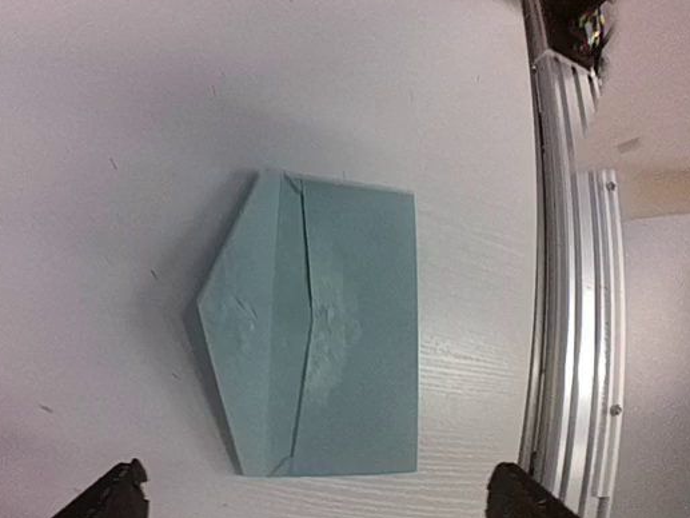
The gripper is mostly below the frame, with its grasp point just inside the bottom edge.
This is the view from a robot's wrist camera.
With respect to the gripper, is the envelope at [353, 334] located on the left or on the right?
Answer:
right
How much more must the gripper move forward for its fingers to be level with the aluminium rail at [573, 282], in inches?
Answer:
11.0in
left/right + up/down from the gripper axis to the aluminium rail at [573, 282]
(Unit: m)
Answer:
right by 0.240m, down by 0.097m
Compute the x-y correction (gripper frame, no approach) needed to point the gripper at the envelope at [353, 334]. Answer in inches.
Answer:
right by 0.9in, down by 3.9in
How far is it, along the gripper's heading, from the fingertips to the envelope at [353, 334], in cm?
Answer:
20.9cm
